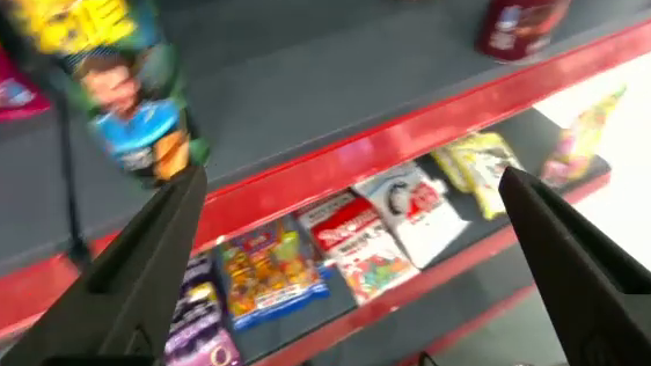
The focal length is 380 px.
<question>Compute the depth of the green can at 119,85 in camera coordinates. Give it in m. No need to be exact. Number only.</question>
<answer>0.20</answer>
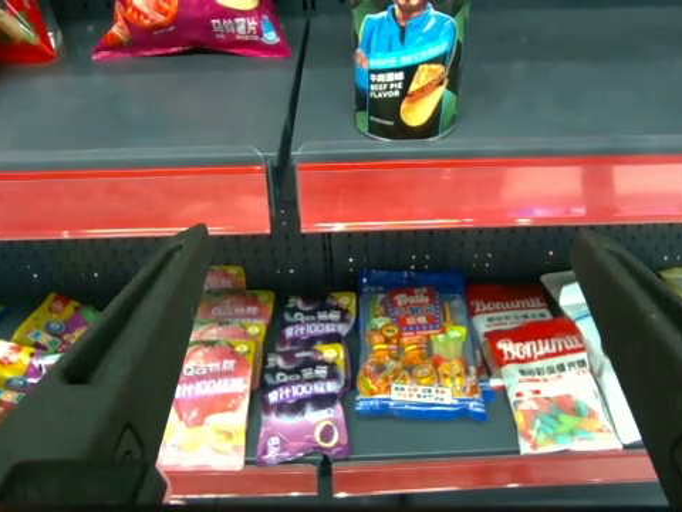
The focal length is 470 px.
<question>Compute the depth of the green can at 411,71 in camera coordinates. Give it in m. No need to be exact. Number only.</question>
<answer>0.25</answer>
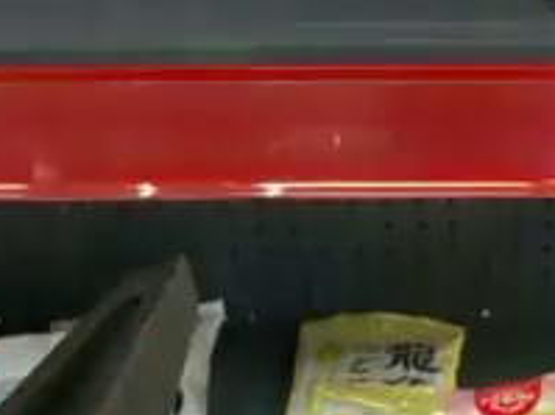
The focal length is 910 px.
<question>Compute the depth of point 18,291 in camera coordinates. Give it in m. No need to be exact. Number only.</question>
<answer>0.82</answer>
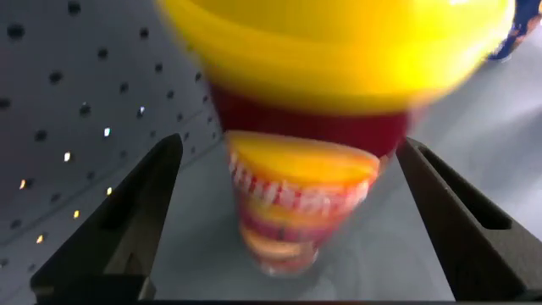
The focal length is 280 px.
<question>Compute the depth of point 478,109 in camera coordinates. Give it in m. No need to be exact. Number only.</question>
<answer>0.30</answer>
